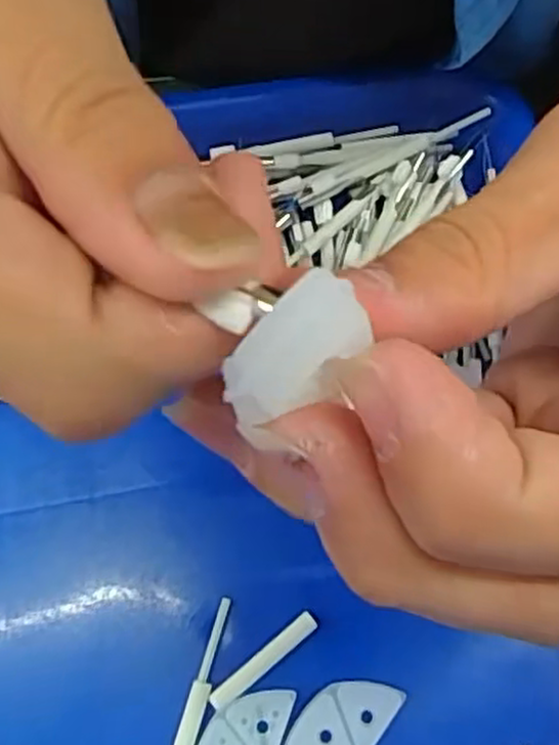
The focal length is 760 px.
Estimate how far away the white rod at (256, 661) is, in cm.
20.4
